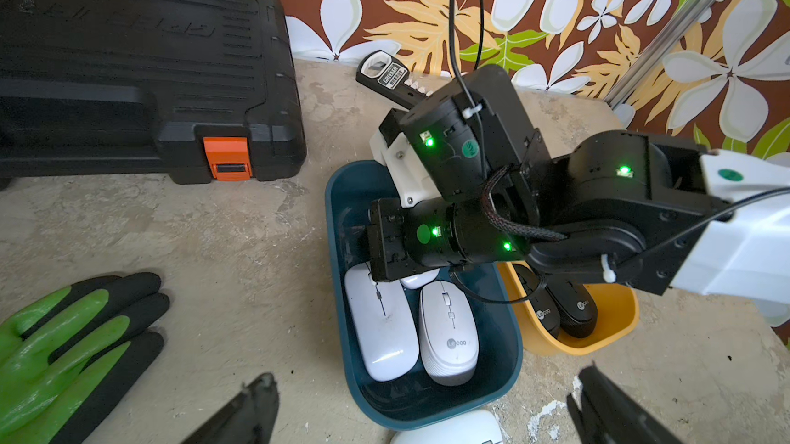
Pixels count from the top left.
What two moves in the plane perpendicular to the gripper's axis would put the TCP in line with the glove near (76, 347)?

Left: 25.6 cm, down: 9.1 cm

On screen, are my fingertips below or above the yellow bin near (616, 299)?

Below

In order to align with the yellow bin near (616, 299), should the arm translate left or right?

Right

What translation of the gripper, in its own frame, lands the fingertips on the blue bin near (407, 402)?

Left: 2.5 cm, down: 18.8 cm, forward: 12.0 cm

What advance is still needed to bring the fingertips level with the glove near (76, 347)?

9.5 cm

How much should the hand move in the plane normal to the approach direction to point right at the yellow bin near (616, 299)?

Right: 23.2 cm, down: 17.9 cm

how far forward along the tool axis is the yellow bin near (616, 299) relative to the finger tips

24.3 cm

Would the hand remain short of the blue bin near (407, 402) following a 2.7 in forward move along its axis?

Yes

